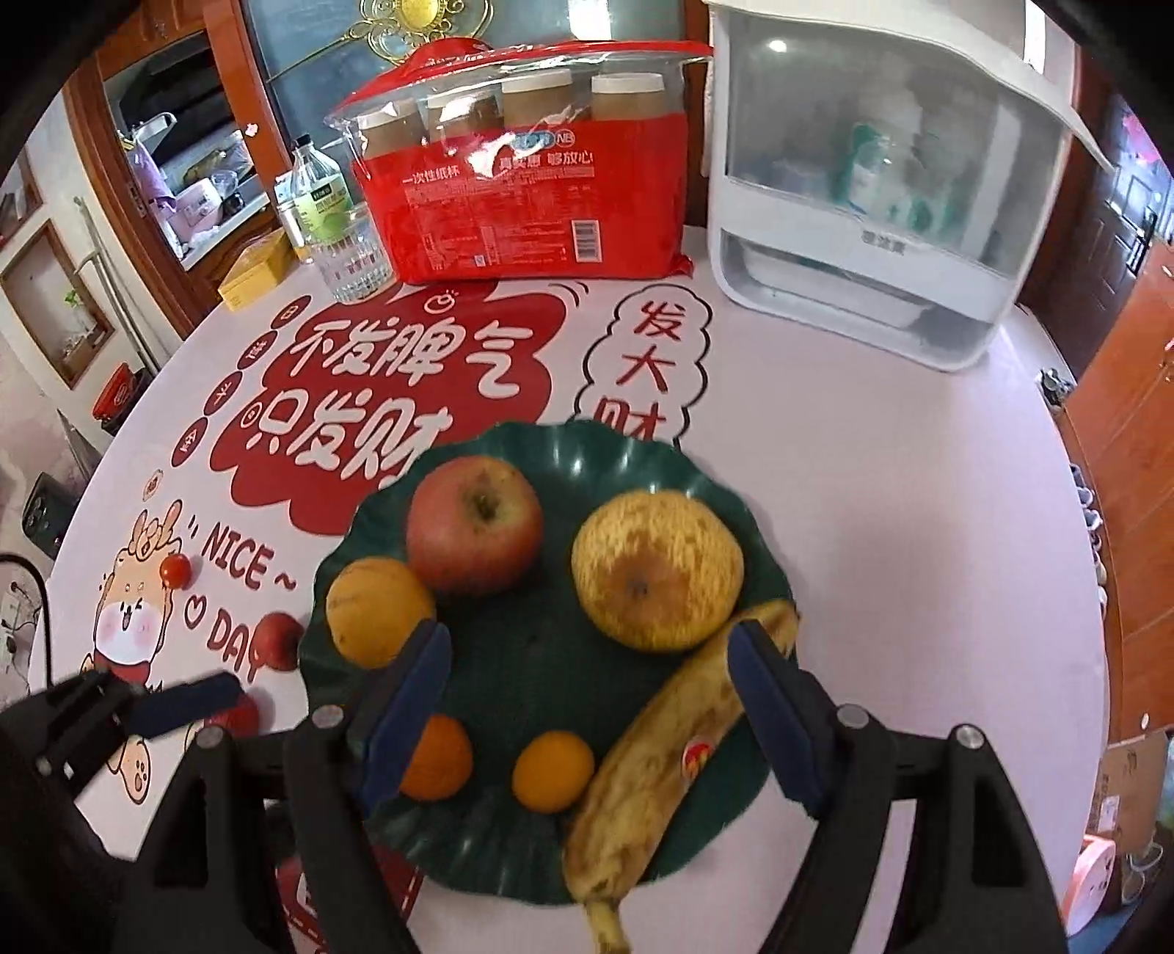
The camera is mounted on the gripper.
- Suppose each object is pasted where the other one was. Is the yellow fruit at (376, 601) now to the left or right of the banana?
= right
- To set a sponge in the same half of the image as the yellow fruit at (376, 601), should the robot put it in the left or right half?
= left
